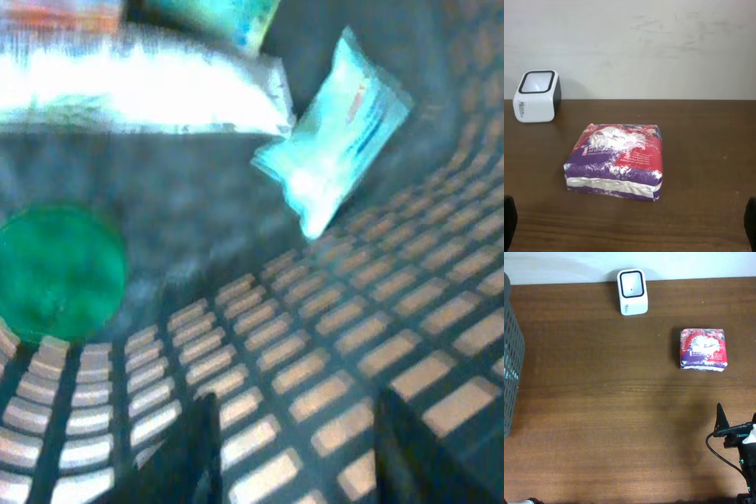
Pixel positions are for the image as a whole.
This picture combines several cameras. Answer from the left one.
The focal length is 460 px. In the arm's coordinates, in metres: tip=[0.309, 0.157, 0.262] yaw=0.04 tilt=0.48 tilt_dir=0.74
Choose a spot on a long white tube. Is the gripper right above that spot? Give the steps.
Long white tube: pixel (91, 77)
Going straight down, the gripper lands at: (171, 248)
Error right in the picture ≈ -0.044 m
Error up in the picture ≈ 0.102 m
Picture right, in the arm's axes = (cos(yaw), sin(yaw)) = (cos(0.04), sin(0.04)) = (0.999, 0.040)
Picture up, in the arm's axes = (-sin(yaw), cos(yaw)) = (-0.040, 0.999)
Move = error right × picture right + error up × picture up = -0.044 × (0.999, 0.040) + 0.102 × (-0.040, 0.999) = (-0.048, 0.100) m
Target = tip + move = (0.309, 0.157) + (-0.048, 0.100) = (0.261, 0.257) m
Length of the move = √((-0.048)² + 0.100²) = 0.111 m
Lined up (within 0.02 m)? 0.111 ≥ 0.02, so no
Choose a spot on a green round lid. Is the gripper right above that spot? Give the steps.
Green round lid: pixel (52, 273)
Going straight down, the gripper lands at: (171, 248)
Error right in the picture ≈ -0.067 m
Error up in the picture ≈ -0.001 m
Picture right, in the arm's axes = (cos(yaw), sin(yaw)) = (cos(0.04), sin(0.04)) = (0.999, 0.040)
Picture up, in the arm's axes = (-sin(yaw), cos(yaw)) = (-0.040, 0.999)
Move = error right × picture right + error up × picture up = -0.067 × (0.999, 0.040) + (-0.001) × (-0.040, 0.999) = (-0.067, -0.004) m
Target = tip + move = (0.309, 0.157) + (-0.067, -0.004) = (0.242, 0.153) m
Length of the move = √((-0.067)² + (-0.004)²) = 0.067 m
Lined up (within 0.02 m)? 0.067 ≥ 0.02, so no
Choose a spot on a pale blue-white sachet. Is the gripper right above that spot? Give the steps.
Pale blue-white sachet: pixel (333, 133)
Going straight down, the gripper lands at: (171, 248)
Error right in the picture ≈ 0.108 m
Error up in the picture ≈ 0.081 m
Picture right, in the arm's axes = (cos(yaw), sin(yaw)) = (cos(0.04), sin(0.04)) = (0.999, 0.040)
Picture up, in the arm's axes = (-sin(yaw), cos(yaw)) = (-0.040, 0.999)
Move = error right × picture right + error up × picture up = 0.108 × (0.999, 0.040) + 0.081 × (-0.040, 0.999) = (0.105, 0.085) m
Target = tip + move = (0.309, 0.157) + (0.105, 0.085) = (0.414, 0.242) m
Length of the move = √(0.105² + 0.085²) = 0.135 m
Lined up (within 0.02 m)? 0.135 ≥ 0.02, so no
